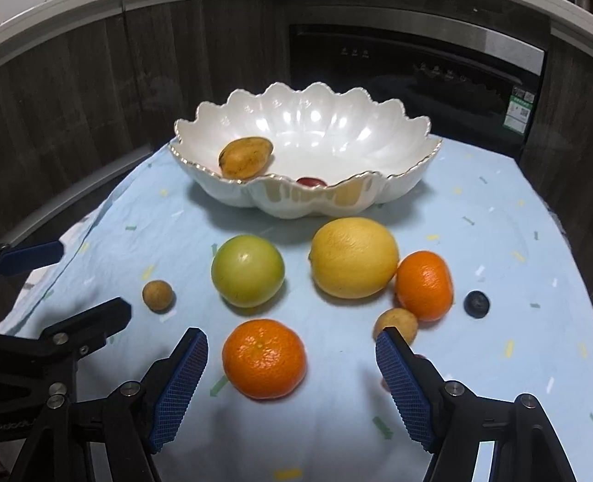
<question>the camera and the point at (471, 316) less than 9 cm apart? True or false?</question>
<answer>False</answer>
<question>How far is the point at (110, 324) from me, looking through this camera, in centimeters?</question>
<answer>10.8 cm</answer>
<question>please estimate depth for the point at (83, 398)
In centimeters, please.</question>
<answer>12.5 cm</answer>
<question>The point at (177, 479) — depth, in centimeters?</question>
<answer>9.9 cm</answer>
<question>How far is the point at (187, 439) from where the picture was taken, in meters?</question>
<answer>0.117 m</answer>
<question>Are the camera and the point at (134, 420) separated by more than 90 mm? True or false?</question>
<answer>False</answer>
